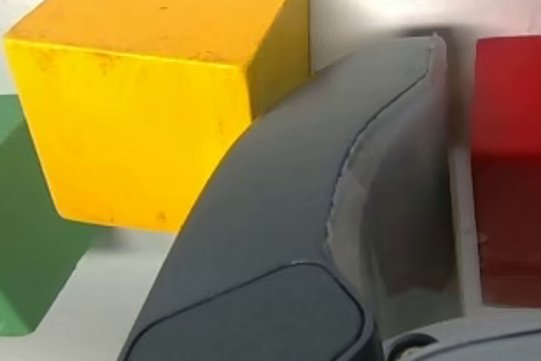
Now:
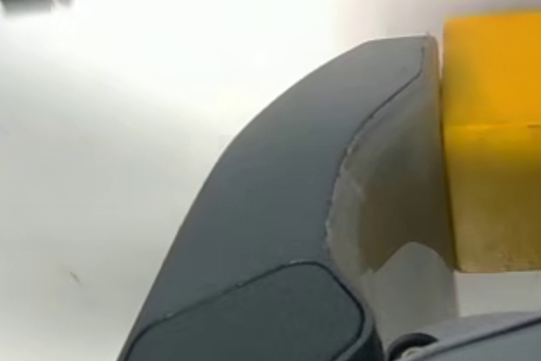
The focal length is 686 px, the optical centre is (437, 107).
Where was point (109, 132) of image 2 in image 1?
out of view
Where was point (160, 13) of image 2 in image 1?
out of view
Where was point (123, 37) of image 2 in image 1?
out of view
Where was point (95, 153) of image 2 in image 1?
out of view
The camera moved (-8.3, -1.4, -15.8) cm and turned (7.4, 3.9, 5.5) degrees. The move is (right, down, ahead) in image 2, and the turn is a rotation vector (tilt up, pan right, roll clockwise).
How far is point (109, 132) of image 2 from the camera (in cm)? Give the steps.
Match in image 1: out of view, so can't triangulate
Depth ≈ 29.3 cm
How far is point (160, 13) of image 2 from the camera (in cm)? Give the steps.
Match in image 1: out of view, so can't triangulate
Depth ≈ 26.8 cm
